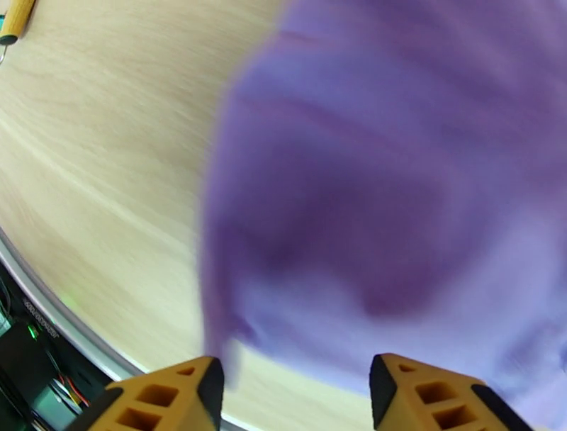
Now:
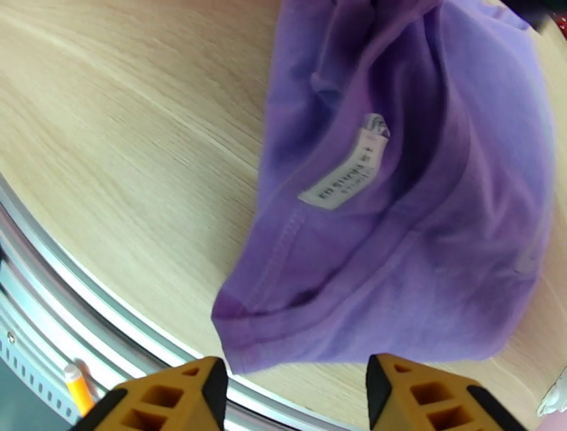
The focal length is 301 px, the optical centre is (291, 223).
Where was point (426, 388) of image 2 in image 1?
on the gripper
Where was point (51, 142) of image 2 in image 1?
[179, 341]
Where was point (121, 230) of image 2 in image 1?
[290, 410]
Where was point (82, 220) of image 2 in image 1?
[243, 402]
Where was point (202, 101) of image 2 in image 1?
[376, 324]
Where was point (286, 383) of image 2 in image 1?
out of view
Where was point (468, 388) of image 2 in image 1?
on the gripper
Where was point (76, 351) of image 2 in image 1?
out of view
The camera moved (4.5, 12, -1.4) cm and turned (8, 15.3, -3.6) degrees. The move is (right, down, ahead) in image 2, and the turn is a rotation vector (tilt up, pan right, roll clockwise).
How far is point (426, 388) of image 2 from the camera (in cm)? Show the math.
In image 1: it moves with the camera, so can't triangulate
Depth: about 6.8 cm
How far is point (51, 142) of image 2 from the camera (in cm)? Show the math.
In image 1: (179, 341)
Lens distortion: too large to triangulate
Depth: about 12.2 cm
